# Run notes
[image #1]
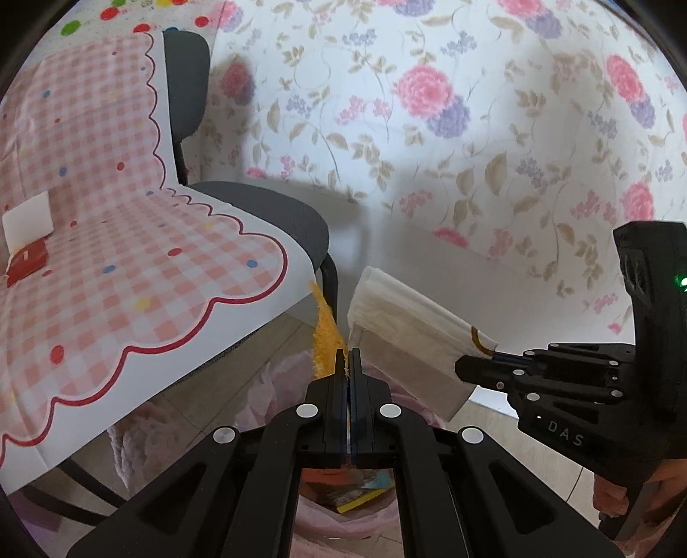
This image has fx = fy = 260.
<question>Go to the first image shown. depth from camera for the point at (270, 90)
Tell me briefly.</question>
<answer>About 478 millimetres from the camera.</answer>
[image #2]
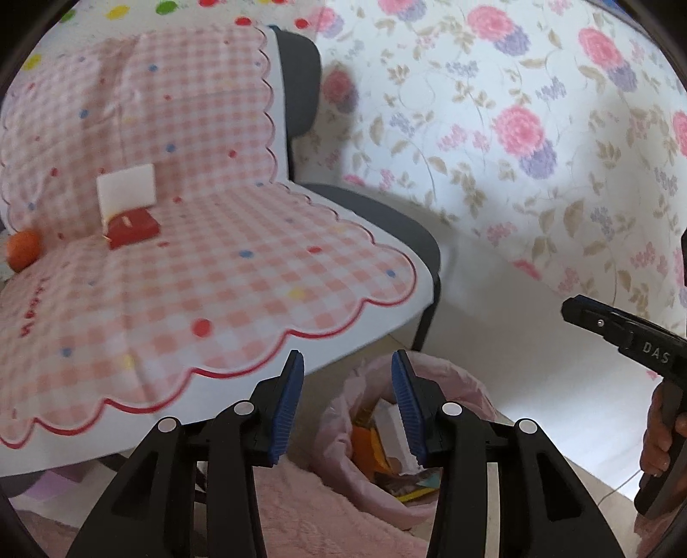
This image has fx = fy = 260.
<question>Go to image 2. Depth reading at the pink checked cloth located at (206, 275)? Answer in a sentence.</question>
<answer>It's 217 millimetres away.</answer>
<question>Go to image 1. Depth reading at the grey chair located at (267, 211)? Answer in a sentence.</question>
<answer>It's about 298 millimetres away.</answer>
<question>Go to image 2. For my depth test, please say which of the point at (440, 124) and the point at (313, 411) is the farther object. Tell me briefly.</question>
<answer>the point at (440, 124)</answer>
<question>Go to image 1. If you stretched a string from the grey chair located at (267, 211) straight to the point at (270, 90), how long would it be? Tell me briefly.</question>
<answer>Looks like 432 millimetres.</answer>
